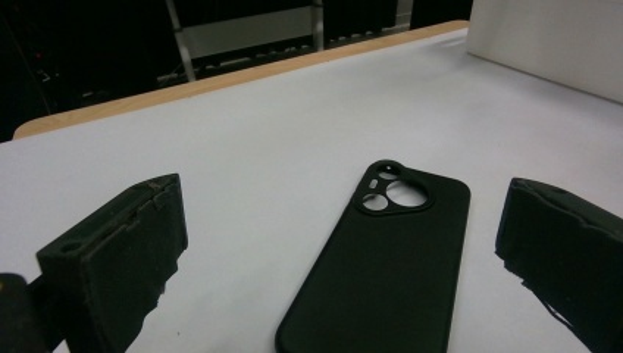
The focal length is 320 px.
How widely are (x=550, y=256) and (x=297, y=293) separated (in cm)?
12.4

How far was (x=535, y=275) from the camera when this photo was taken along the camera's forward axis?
0.079 m

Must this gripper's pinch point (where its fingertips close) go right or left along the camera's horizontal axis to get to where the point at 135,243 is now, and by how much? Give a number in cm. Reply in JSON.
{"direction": "left", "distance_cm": 4.8}

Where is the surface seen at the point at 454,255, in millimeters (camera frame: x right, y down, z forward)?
(84, 46, 184)

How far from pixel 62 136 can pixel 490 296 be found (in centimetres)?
39.8

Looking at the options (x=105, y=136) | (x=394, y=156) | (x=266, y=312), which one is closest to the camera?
(x=266, y=312)

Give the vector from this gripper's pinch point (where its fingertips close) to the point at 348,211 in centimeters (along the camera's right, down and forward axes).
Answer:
(1.5, 1.7, 10.1)

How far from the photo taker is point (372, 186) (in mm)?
240

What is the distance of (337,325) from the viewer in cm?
15.4

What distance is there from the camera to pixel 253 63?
2089 mm

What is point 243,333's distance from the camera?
163 millimetres

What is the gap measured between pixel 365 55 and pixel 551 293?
0.452 metres

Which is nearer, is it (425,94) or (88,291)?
(88,291)

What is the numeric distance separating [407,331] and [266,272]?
0.084 meters

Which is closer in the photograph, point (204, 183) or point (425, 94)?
point (204, 183)

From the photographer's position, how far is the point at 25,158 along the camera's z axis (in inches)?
11.57

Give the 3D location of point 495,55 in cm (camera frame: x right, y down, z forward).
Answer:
(24.7, -16.1, 42.0)

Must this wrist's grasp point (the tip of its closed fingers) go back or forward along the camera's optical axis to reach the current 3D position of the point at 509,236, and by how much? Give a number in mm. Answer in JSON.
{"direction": "back", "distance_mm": 26}

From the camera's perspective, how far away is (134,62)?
58.91 inches

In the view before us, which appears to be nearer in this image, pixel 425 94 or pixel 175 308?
pixel 175 308

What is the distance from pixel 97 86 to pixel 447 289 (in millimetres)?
2013

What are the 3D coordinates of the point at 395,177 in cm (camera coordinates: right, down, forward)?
(6.7, 0.1, 24.7)

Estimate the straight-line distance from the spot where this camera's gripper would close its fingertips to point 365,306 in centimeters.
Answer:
7.9

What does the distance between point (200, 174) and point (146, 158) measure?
0.207 feet

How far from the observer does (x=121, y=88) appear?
5.378ft

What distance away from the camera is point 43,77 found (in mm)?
1332

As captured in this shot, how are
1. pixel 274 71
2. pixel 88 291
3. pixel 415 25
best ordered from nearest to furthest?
pixel 88 291, pixel 274 71, pixel 415 25
